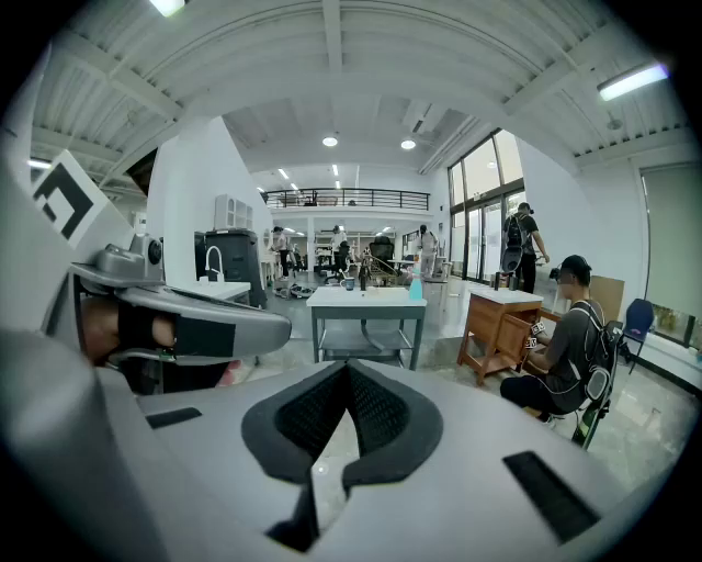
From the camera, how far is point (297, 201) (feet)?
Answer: 21.8 feet
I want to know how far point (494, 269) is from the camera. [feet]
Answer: 12.1 feet
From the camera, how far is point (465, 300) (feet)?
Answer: 8.7 feet
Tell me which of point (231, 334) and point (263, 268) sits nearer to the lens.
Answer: point (231, 334)
